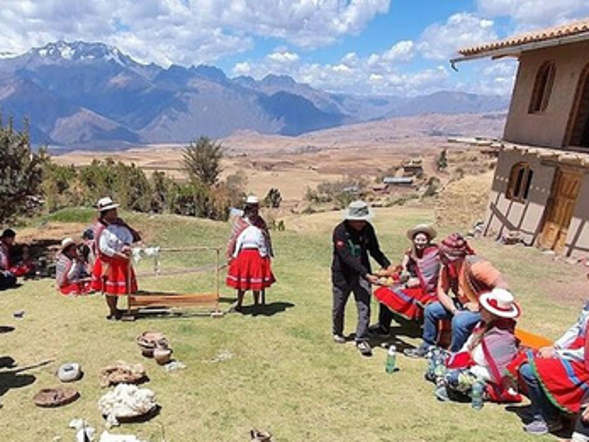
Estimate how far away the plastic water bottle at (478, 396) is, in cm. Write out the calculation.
Edges: (478, 379), (476, 409)
Actual span ≈ 32.0 cm
Span in the image = √((478 - 476)² + (409 - 379)²) = 30 px
Focal length ≈ 490 px
Distance = focal length × actual span / span in the image = 490 × 32.0 / 30 = 522.7 cm
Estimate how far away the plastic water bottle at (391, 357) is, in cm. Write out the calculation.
Edges: (391, 344), (391, 373)
Actual span ≈ 35.7 cm
Span in the image = 373 - 344 = 29 px
Distance = focal length × actual span / span in the image = 490 × 35.7 / 29 = 603.2 cm
